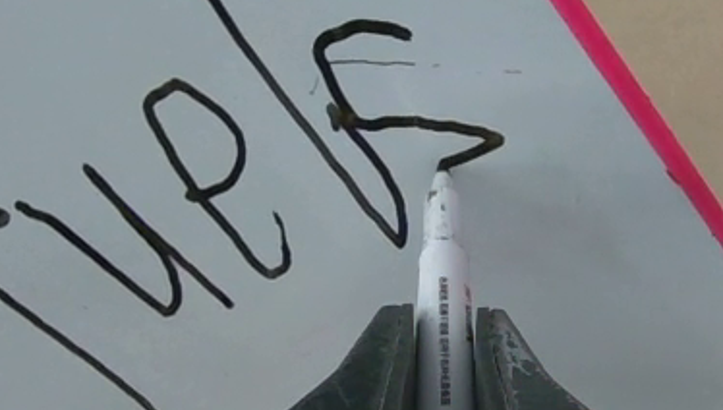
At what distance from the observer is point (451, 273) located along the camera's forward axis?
5.54 inches

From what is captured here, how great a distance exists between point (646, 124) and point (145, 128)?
0.109 metres

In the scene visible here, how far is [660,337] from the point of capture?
219mm

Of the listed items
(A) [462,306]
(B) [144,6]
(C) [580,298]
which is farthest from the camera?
(C) [580,298]

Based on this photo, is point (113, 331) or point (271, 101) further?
point (113, 331)

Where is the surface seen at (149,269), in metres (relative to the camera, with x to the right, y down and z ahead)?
(-0.049, 0.015, 0.203)

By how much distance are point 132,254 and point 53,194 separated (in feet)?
0.072

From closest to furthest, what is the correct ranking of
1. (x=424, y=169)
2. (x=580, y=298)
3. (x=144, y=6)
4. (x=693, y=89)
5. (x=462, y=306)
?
(x=462, y=306)
(x=144, y=6)
(x=424, y=169)
(x=580, y=298)
(x=693, y=89)

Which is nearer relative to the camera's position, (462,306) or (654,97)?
(462,306)

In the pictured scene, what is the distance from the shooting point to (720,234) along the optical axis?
0.201 meters

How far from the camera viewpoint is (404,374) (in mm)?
108

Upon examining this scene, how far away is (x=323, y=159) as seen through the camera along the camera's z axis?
0.187m

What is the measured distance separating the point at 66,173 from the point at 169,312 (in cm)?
4.3

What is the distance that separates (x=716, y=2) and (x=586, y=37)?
0.215 m

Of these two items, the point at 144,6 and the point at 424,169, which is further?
the point at 424,169

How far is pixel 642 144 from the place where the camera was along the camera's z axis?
0.186m

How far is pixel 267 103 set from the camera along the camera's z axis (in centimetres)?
17.9

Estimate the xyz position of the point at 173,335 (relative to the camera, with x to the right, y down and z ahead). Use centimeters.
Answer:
(-4.6, 3.2, 21.5)

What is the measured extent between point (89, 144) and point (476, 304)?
0.319 ft

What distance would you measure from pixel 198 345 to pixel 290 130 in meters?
0.066

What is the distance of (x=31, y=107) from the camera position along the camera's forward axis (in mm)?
179

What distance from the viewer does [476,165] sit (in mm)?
188

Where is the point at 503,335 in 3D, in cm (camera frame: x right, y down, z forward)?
(2.1, 1.9, 12.1)
